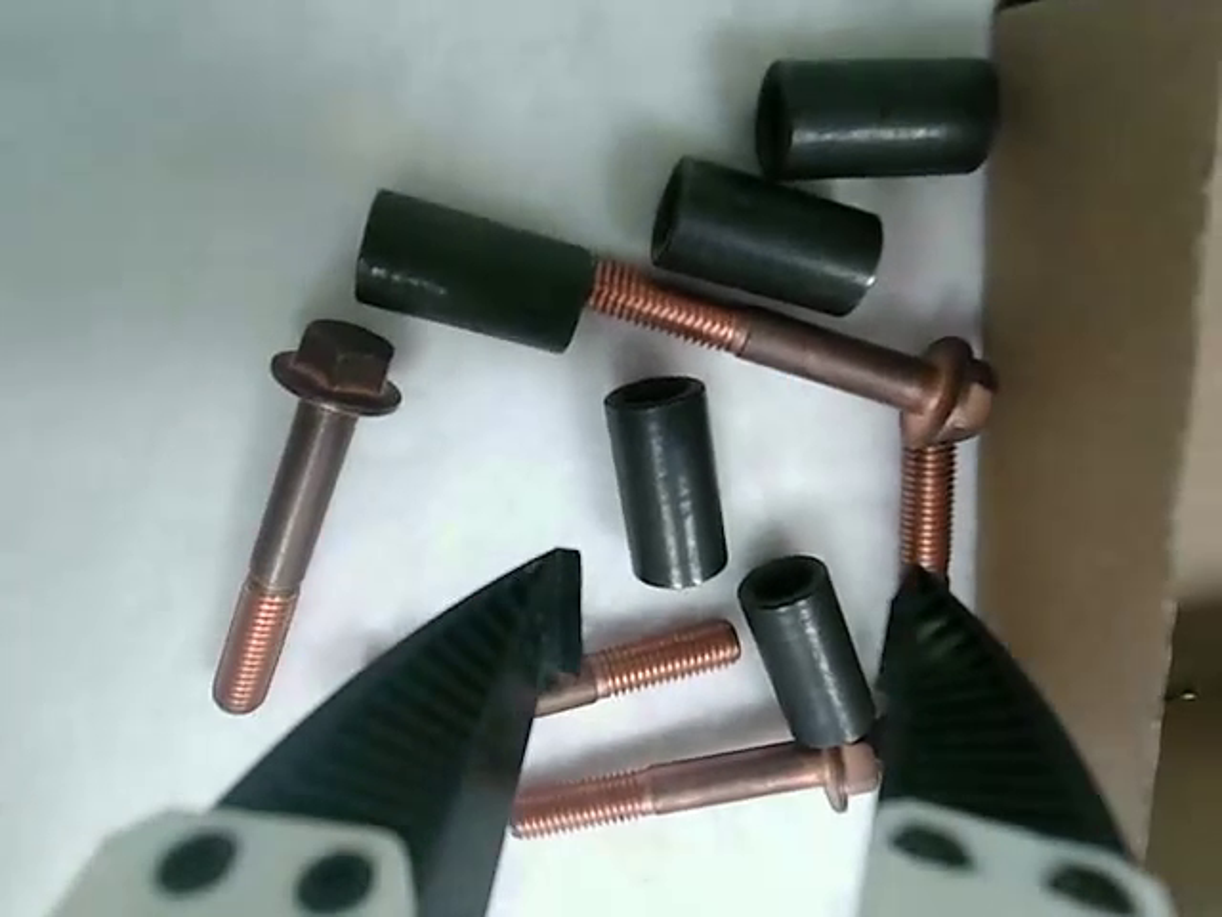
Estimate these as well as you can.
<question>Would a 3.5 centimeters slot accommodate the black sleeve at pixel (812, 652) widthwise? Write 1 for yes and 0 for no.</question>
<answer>1</answer>
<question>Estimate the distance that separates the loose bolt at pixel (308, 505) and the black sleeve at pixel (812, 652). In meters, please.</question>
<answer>0.094 meters</answer>
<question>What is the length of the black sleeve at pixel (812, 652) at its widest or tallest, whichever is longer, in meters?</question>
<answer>0.038 meters</answer>
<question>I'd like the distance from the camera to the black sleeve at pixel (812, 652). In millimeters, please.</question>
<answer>161 millimeters</answer>
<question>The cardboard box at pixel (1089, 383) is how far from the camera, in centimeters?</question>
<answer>13.9 centimeters</answer>
